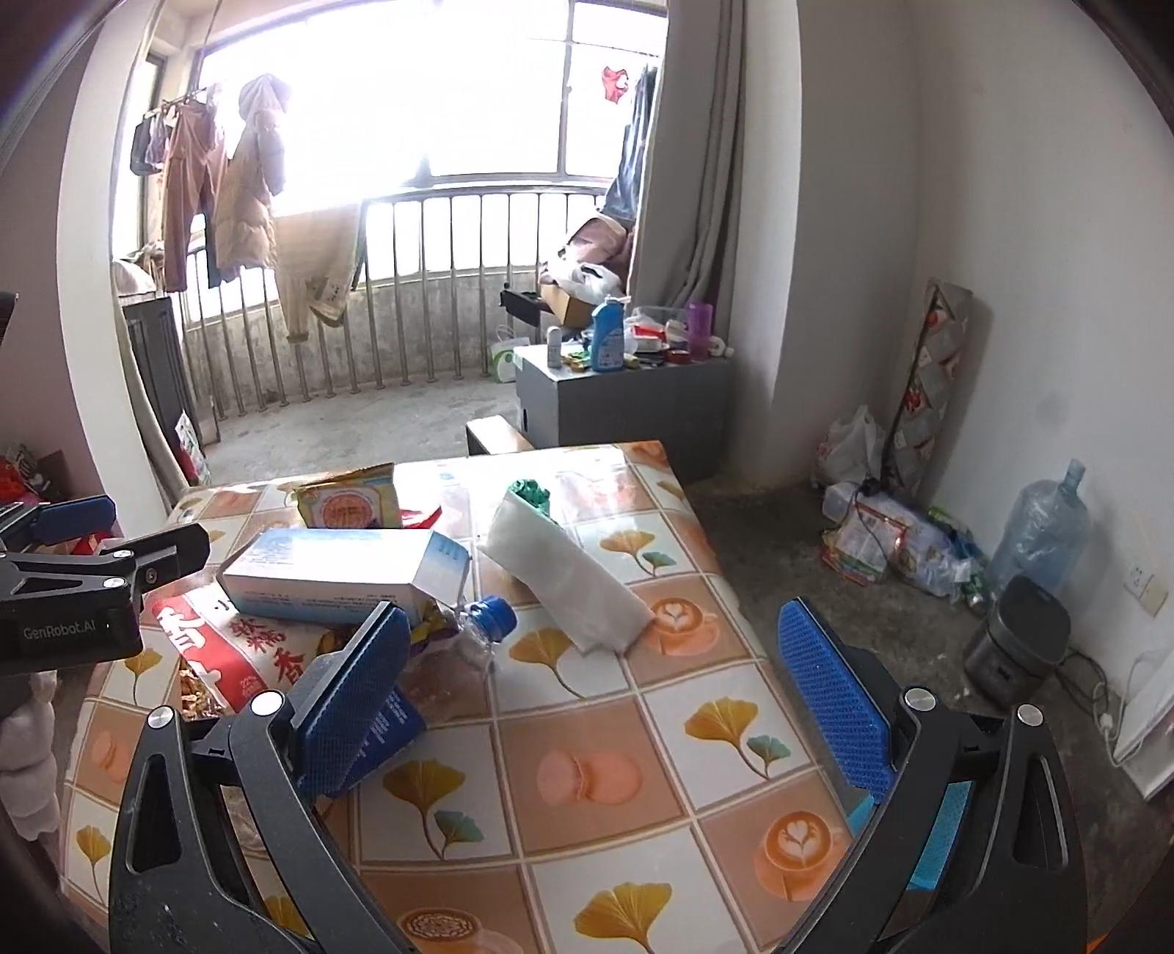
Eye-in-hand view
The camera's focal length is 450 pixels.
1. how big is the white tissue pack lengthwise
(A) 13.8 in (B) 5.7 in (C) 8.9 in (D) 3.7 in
(B) 5.7 in
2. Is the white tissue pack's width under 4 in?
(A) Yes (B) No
(A) Yes
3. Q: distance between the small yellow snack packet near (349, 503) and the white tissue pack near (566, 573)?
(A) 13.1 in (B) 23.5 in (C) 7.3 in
(C) 7.3 in
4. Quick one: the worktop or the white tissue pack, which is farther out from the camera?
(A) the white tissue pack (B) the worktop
(A) the white tissue pack
